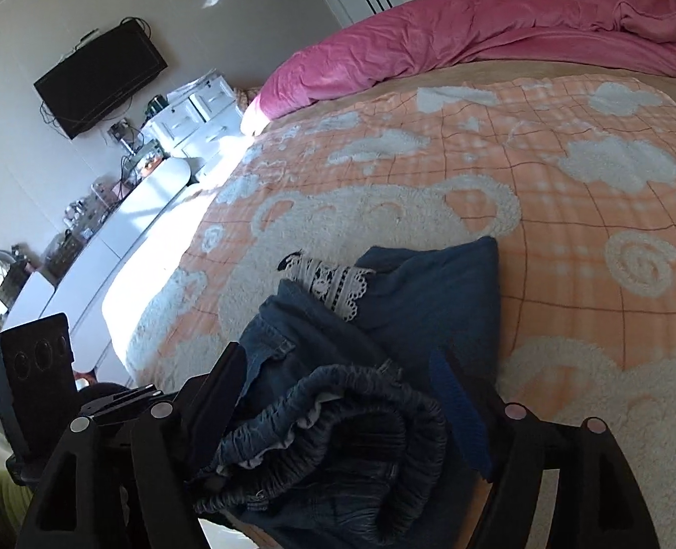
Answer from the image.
The surface at column 166, row 171 has a depth from the camera of 1341 mm.
In camera coordinates, the surface at column 174, row 441 has a depth of 62 mm.
The photo places the surface at column 392, row 169 at a depth of 379 mm.
Seen from the camera, the surface at column 357, row 228 lies further off than the surface at column 325, row 298 by about 104 mm.
Of the surface at column 286, row 305 and the surface at column 130, row 52, the one nearer the lens is the surface at column 286, row 305.
The estimated distance from the surface at column 174, row 441 to the surface at column 392, row 169 is 381 mm.
Going straight from the surface at column 286, row 305 to the surface at column 357, row 228 covers 144 mm.
